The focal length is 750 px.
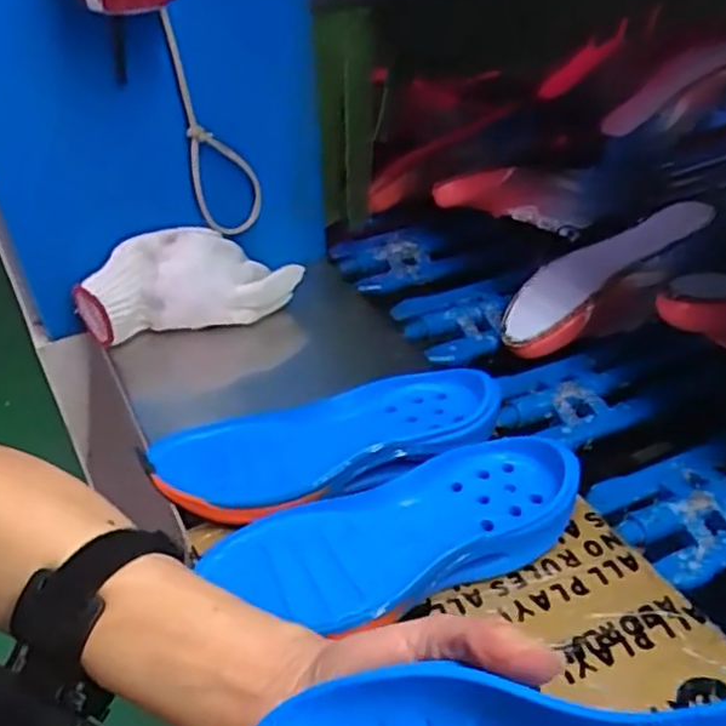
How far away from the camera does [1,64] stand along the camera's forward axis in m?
0.56

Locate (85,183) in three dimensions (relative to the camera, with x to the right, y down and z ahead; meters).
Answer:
(-0.226, -0.143, 0.617)

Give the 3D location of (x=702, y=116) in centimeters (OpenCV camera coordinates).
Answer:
(42.4, -30.3, 100.5)

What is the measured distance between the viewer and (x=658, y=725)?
0.552 feet

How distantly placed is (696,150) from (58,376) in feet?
2.57

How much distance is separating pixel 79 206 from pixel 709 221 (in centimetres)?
54.6

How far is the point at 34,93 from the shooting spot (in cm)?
57.5

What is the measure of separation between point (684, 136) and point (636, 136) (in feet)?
0.21

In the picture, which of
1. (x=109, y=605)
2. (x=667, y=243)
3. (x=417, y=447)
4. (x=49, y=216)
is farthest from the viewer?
(x=667, y=243)

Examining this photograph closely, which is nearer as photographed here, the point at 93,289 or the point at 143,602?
the point at 143,602

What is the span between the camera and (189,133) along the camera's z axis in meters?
0.63

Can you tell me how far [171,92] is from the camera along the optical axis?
609 millimetres

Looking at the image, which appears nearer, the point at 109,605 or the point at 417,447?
the point at 109,605

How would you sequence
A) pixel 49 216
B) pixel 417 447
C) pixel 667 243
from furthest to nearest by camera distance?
pixel 667 243 > pixel 49 216 > pixel 417 447

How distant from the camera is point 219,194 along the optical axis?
674mm

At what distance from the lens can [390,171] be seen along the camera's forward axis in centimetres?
87.4

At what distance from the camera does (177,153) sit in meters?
0.64

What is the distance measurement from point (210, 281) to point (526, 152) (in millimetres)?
424

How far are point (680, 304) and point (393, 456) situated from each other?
23.6cm

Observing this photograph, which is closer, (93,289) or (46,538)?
(46,538)

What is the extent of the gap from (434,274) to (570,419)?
26.0 cm

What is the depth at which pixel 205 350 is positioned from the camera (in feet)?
2.22

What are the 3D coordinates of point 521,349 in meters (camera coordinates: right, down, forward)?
(0.138, -0.009, 0.674)
